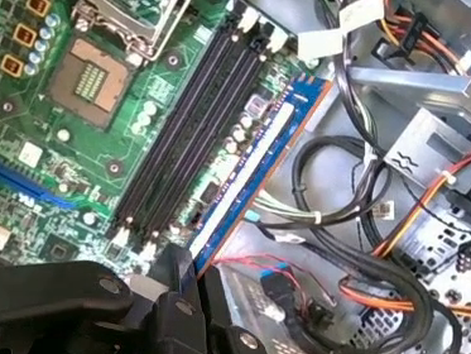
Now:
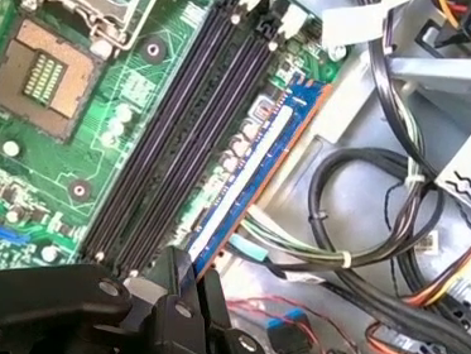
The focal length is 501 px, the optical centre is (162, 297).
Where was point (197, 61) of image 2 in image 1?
[206, 68]
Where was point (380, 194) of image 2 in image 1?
[348, 171]
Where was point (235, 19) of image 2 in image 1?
[234, 38]
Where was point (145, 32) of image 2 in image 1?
[167, 47]
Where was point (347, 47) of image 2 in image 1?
[319, 59]
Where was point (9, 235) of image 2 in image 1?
[59, 203]
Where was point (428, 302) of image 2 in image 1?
[384, 254]
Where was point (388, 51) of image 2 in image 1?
[347, 62]
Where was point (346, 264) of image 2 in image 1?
[317, 221]
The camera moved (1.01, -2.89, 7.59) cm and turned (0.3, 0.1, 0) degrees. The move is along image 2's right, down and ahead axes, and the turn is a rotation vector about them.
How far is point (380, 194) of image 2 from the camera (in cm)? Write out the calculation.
Match in image 1: (348, 171)
Lens distortion: small
With the camera's turn undone = (348, 171) rotated by (-0.3, -0.1, 0) degrees = (347, 174)
Parallax in x = 347 - 380 = -33 px
Pixels from centre = 347 - 162 = 185 px
Depth = (focal length × move right - pixels from centre × move ahead) / parallax = (501 × 1.01 - 185 × 7.59) / (-33) = (506.01 - 1404.15) / (-33) = -898.14 / (-33) = 27.2 cm
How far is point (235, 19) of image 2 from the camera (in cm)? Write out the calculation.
Match in image 1: (234, 38)
Lens distortion: small
With the camera's turn undone = (234, 38) rotated by (-0.3, -0.1, 0) degrees = (233, 41)
Parallax in y = 41 - 19 = 22 px
Pixels from centre = 41 - 297 = -256 px
Depth = (focal length × move down - pixels from centre × move ahead) / parallax = (501 × (-2.89) - (-256) × 7.59) / 22 = (-1447.89 - (-1943.04)) / 22 = 495.15 / 22 = 22.5 cm
